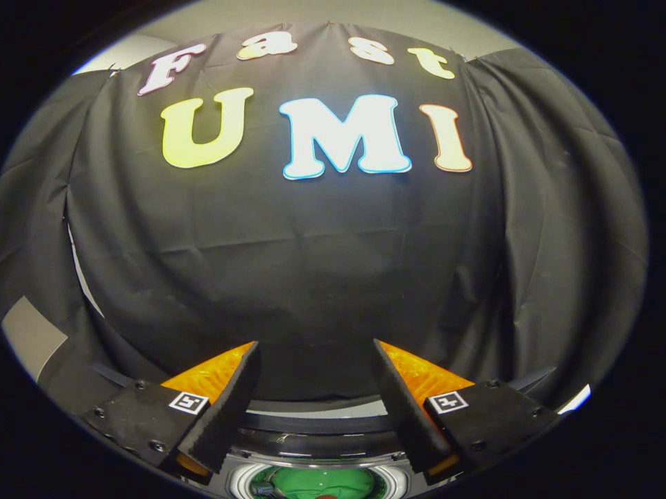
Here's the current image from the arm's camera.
How far does the spot at pixel (486, 311) sit from the black cloth wall at (315, 277)? Reply in plain English. Answer: Around 0.681 m, point to point.
Can you tell how far the black cloth wall at (315, 277) is from the camera? Reply in plain English. Answer: 0.644 m, roughly.
Of the two, the spot at pixel (486, 311) and the spot at pixel (127, 287), which is closest to the camera? Reply in plain English. Answer: The spot at pixel (127, 287).
Measure the spot at pixel (271, 93) to the spot at pixel (363, 115), straight line. Reply in plain English. Answer: 0.297 m or so.
what depth is the spot at pixel (271, 93) at
Reply in plain English. Answer: Its depth is about 0.527 m.
How distant is the spot at pixel (288, 301) from the spot at pixel (127, 287)? Reply in plain English. Answer: Approximately 0.629 m.
How far is the spot at pixel (328, 215) from the spot at pixel (241, 299)? Reply in plain English. Answer: I'd say 0.390 m.
Say the depth of the spot at pixel (328, 215). Reply in plain English. Answer: Depth: 0.613 m.
